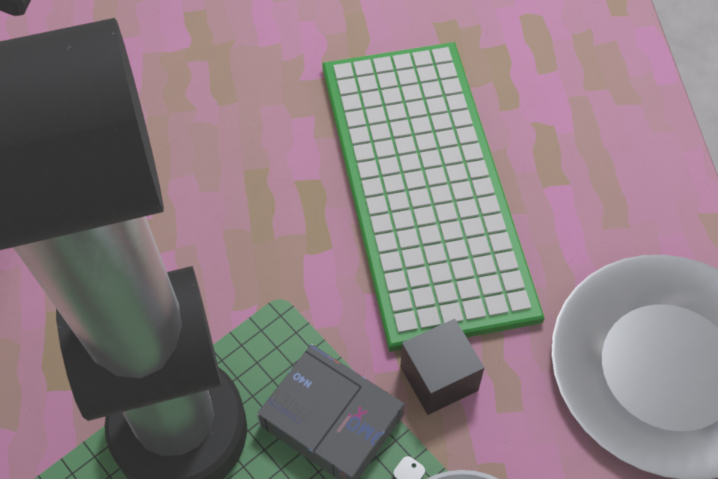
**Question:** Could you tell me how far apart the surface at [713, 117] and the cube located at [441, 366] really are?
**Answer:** Best guess: 1156 millimetres.

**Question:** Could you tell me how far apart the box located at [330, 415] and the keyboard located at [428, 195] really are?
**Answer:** Best guess: 223 millimetres.

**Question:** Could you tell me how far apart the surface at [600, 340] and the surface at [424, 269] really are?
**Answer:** Best guess: 155 millimetres.

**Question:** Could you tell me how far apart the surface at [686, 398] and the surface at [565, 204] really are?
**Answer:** Best guess: 199 millimetres.

